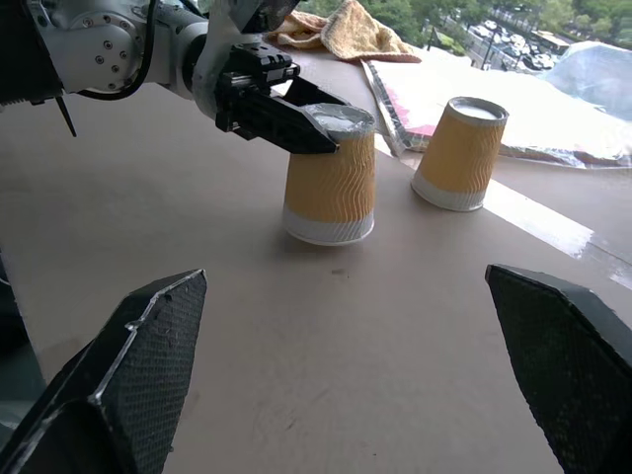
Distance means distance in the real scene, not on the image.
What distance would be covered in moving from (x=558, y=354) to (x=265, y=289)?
0.196 metres

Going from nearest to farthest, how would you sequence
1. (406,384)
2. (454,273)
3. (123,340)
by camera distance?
1. (123,340)
2. (406,384)
3. (454,273)

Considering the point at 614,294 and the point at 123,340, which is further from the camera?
the point at 614,294

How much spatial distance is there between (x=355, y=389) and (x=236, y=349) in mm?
68

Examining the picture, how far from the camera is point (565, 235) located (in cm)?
35.0

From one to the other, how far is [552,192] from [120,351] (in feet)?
1.498

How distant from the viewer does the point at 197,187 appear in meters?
0.340

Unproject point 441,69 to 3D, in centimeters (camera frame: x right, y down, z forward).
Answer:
(22.2, -28.1, 65.3)

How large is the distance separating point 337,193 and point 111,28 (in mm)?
189

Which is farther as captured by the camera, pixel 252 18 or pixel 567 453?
pixel 252 18

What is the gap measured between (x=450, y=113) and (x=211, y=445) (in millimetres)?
301

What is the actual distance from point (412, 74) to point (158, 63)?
0.445 meters

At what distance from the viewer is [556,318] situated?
7.4 centimetres

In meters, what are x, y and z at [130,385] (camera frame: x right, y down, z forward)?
(-0.029, 0.024, 0.063)

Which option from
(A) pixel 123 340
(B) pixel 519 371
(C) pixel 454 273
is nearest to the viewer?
(A) pixel 123 340

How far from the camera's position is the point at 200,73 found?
10.41 inches

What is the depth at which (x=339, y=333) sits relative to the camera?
23.4 cm

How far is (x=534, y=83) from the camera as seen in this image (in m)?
0.675

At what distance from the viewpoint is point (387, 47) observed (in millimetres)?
702

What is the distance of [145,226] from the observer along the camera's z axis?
0.294 metres

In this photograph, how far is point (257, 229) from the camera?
29.8cm

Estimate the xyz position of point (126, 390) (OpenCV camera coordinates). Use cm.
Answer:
(-3.0, 2.5, 6.2)

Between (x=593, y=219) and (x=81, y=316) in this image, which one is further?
(x=593, y=219)
